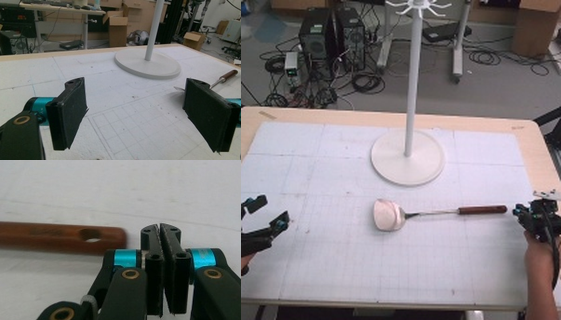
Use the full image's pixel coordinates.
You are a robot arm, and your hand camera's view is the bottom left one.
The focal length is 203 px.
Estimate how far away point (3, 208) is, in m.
0.156
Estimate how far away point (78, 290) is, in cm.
12.3
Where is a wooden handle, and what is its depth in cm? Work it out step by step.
Location: (28, 236)
Edge pixels: (33, 249), (34, 223)
Apparent size = √((34 − 33)² + (249 − 223)²) = 26 px
True size ≈ 1.7 cm
Distance from the camera = focal length × true size ÷ apparent size = 203 × 1.7 ÷ 26 = 13.3 cm
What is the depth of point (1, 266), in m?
0.133
